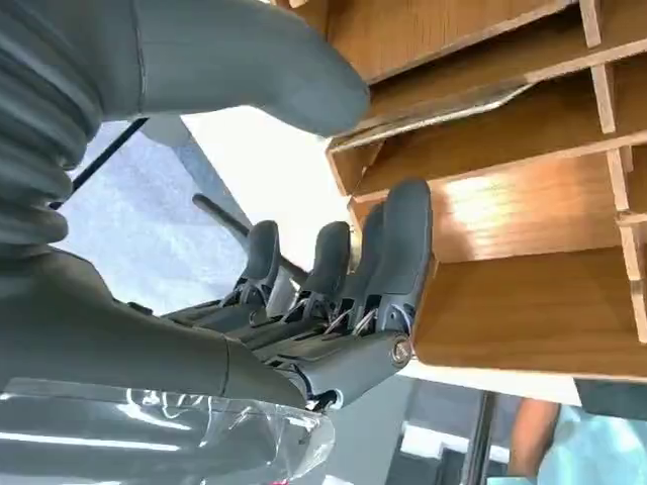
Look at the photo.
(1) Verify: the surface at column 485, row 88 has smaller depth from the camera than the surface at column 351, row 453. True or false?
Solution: True.
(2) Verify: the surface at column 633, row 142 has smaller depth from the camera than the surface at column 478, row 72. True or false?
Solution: True.
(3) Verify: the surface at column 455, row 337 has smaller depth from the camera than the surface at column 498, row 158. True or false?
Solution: False.
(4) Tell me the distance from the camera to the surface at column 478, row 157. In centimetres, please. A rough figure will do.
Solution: 16
